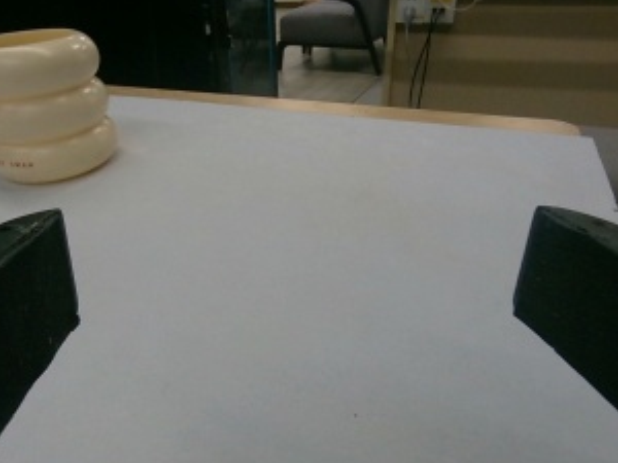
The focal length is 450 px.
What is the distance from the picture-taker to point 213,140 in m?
0.399

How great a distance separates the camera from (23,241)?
0.069 meters

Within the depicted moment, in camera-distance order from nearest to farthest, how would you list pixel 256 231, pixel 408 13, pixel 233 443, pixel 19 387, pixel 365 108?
pixel 19 387 → pixel 233 443 → pixel 256 231 → pixel 365 108 → pixel 408 13

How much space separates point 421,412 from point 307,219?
14.2 centimetres

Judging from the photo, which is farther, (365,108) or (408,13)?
(408,13)

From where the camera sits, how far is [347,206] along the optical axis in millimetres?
292

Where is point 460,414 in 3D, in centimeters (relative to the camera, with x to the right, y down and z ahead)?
(5.3, 6.5, 16.4)

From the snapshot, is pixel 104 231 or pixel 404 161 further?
pixel 404 161

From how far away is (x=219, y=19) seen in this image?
1.553 meters

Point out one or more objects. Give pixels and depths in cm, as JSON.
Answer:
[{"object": "cup", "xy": [33, 103], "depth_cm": 29.5}, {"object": "chair", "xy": [332, 21], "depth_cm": 319.8}]

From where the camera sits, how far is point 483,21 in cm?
136.1

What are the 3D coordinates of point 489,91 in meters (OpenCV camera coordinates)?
(0.546, -0.429, 1.428)

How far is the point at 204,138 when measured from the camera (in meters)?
0.403

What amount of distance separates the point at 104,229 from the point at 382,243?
6.72 inches

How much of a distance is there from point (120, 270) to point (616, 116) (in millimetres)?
1478

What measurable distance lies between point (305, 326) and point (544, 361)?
9.5 centimetres

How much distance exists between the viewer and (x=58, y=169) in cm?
32.0

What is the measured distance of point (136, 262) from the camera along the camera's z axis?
0.795ft
